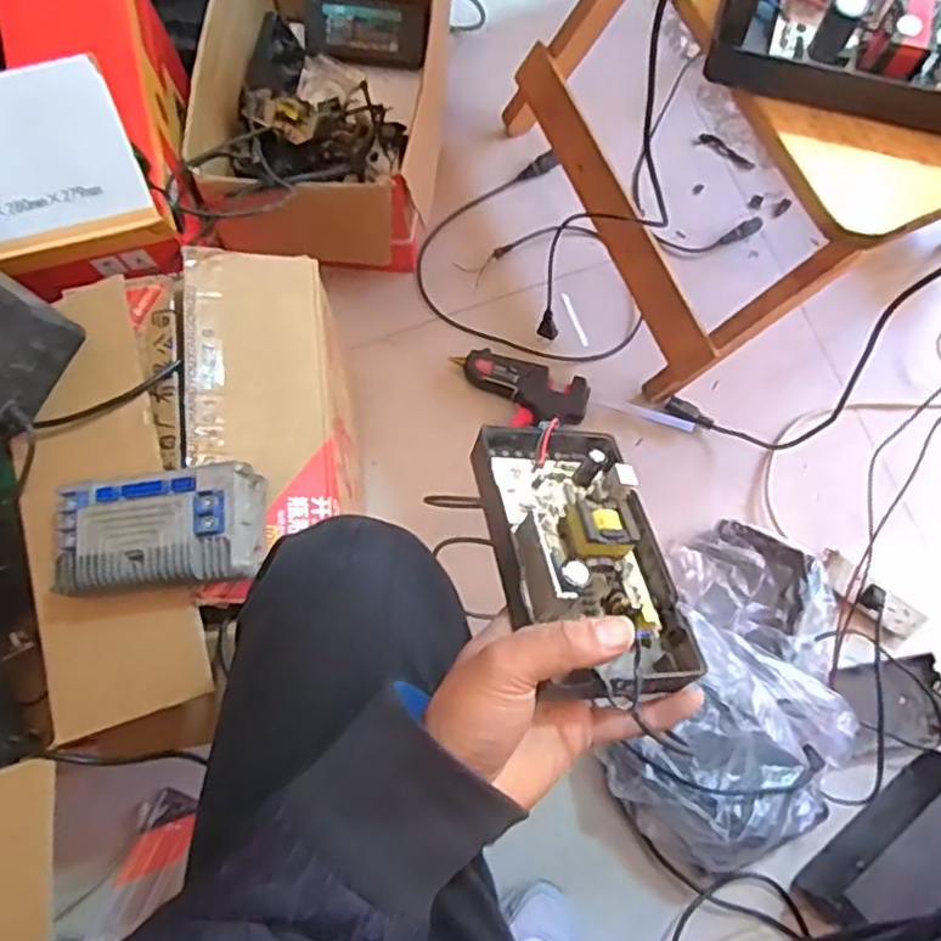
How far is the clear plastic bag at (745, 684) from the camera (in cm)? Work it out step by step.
Endpoints: (795, 549), (685, 873)
Physical size: about 37.0 cm
Size in the image = sqrt((795 - 685)^2 + (873 - 549)^2) = 342 px
Focal length: about 730 px
Depth = focal length * physical size / size in the image = 730 * 37.0 / 342 = 79.0 cm
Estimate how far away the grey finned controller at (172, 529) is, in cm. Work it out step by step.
Endpoints: (54, 538), (266, 517)
Physical size: about 16.6 cm
Size in the image = sqrt((266 - 54)^2 + (538 - 517)^2) = 213 px
Depth = focal length * physical size / size in the image = 730 * 16.6 / 213 = 56.9 cm
